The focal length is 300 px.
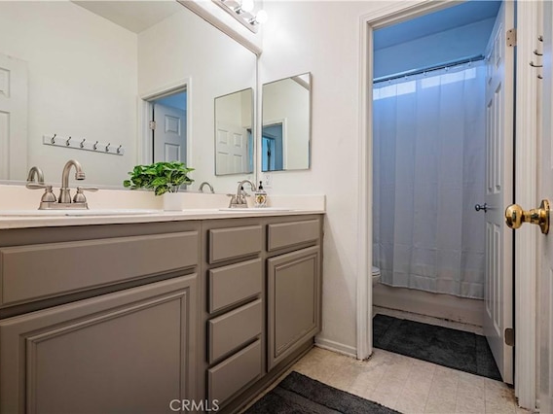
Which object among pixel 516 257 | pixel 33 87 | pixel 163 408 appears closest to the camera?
pixel 163 408

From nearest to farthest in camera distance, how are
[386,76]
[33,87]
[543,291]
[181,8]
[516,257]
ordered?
[543,291] → [33,87] → [516,257] → [181,8] → [386,76]

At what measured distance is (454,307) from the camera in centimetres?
242

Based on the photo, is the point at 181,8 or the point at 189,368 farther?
the point at 181,8

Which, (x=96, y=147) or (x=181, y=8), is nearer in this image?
(x=96, y=147)

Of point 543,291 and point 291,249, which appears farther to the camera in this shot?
point 291,249

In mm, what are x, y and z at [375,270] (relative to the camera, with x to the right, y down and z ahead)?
(760, 491, 2347)

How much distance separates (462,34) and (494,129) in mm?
1167

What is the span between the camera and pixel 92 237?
781 millimetres

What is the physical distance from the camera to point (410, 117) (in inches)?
102

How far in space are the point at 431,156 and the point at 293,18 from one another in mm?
1515

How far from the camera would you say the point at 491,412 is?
1.34 metres

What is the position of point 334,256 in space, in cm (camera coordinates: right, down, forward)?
(36, 31, 190)

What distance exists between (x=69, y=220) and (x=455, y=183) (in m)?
2.55

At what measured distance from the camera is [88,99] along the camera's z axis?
135 cm

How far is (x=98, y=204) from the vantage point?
1.33 m

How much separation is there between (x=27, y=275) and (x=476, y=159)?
272cm

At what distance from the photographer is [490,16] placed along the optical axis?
7.58 ft

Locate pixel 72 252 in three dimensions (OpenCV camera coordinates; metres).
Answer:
(-0.50, 0.11, 0.74)

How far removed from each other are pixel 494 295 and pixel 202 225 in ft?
5.60

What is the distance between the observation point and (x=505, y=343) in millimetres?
1515

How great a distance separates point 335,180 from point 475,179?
1.24 meters

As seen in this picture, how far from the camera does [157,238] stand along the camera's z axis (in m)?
0.93
